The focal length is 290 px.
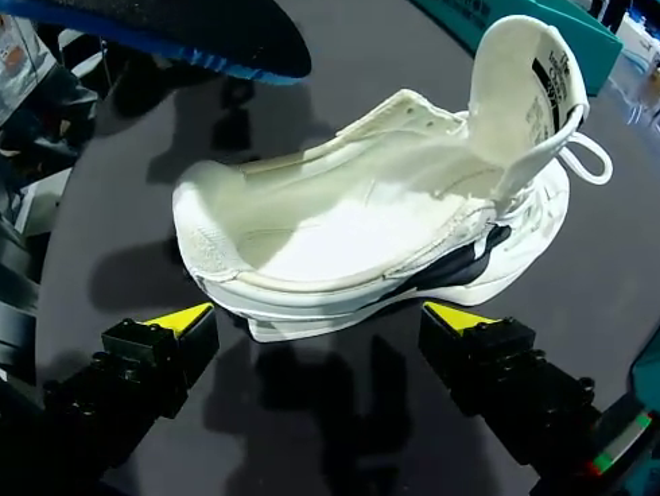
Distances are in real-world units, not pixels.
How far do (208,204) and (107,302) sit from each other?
19.1 cm

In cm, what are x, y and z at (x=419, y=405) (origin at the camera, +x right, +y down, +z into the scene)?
(6.2, 11.0, 16.9)

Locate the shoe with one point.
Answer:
(353, 220)

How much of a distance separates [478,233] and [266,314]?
10.6 cm

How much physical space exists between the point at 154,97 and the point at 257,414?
40.1 centimetres

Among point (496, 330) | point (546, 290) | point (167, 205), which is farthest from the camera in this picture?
point (167, 205)

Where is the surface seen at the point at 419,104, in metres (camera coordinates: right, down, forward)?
(0.043, -0.065, 0.116)

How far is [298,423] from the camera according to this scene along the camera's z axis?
0.545 feet

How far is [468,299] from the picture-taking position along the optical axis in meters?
0.185

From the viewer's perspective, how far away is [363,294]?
12.1 cm

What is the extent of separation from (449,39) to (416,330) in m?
0.453

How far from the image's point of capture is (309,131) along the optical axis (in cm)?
26.4

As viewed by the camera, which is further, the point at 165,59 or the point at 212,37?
the point at 165,59

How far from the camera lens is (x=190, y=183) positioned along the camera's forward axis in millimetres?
94

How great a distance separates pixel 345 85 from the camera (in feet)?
0.964

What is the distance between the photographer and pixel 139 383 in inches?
2.10

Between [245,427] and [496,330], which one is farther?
[245,427]

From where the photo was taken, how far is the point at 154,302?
0.647 feet
